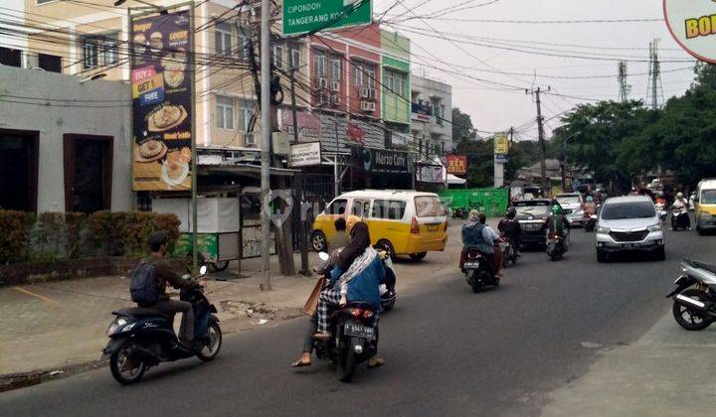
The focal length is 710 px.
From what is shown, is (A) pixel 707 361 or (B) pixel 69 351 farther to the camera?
(B) pixel 69 351

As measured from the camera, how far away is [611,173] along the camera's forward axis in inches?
2317

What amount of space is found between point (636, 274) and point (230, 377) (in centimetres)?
1144

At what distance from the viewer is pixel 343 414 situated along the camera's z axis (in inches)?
248

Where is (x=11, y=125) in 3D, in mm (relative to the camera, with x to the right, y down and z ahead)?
(-8159, -1955, 16609)

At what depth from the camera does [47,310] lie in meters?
12.6

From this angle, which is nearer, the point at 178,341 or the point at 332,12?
the point at 178,341

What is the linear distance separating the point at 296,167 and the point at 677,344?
1115 cm

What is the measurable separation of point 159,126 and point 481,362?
1218 centimetres

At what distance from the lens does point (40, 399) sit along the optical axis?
732cm

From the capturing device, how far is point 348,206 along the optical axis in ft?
68.6

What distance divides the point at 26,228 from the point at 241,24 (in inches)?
301

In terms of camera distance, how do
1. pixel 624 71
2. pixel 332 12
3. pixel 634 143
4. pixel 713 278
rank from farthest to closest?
pixel 624 71
pixel 634 143
pixel 332 12
pixel 713 278

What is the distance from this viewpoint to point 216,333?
8.92 m

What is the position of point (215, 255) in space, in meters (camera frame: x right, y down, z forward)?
(-3.41, 1.13, 16.84)

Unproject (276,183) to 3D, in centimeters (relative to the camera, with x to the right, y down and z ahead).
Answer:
(-200, -63, 1744)

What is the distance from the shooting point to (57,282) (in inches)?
602

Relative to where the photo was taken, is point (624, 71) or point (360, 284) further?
point (624, 71)

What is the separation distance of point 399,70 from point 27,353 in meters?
33.5

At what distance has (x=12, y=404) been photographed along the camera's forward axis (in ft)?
23.5

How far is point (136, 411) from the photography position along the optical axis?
6.62 m

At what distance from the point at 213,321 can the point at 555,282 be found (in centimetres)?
914

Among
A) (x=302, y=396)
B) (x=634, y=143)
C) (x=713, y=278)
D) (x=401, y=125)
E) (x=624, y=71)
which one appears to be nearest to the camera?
(x=302, y=396)
